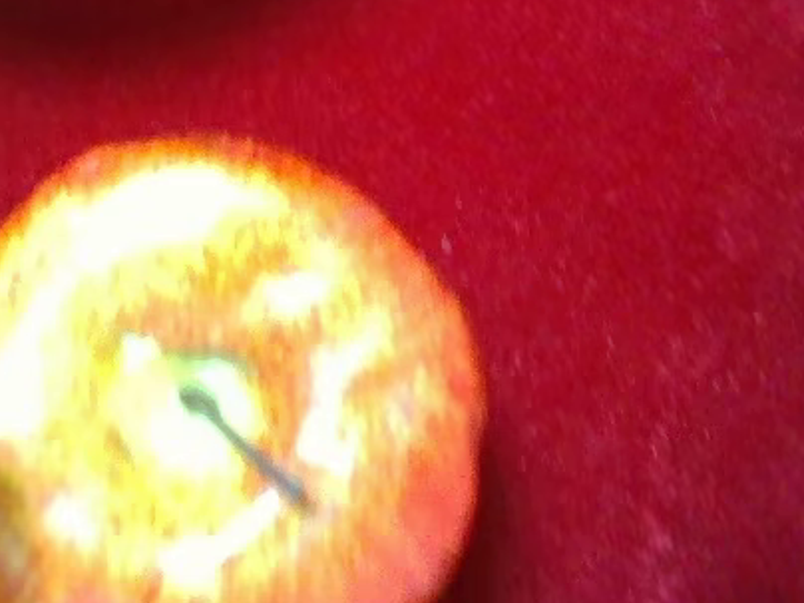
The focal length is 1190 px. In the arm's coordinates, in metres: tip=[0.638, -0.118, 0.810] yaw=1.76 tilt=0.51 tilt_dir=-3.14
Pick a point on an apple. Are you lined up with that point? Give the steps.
Apple: at (205, 395)
Where the gripper would land: (361, 444)
Gap right in the image ≈ -0.018 m
Gap up in the image ≈ 0.006 m
Image right, in the arm's axes = (cos(yaw), sin(yaw)) = (cos(1.76), sin(1.76)) = (-0.188, 0.982)
Image up, in the arm's axes = (-sin(yaw), cos(yaw)) = (-0.982, -0.188)
Move = gap right × image right + gap up × image up = -0.018 × (-0.188, 0.982) + 0.006 × (-0.982, -0.188) = (-0.003, -0.019) m
New position = tip + move = (0.638, -0.118) + (-0.003, -0.019) = (0.635, -0.137) m
Distance to move = √((-0.003)² + (-0.019)²) = 0.019 m
Lined up (within 0.02 m)? 0.019 < 0.02, so yes
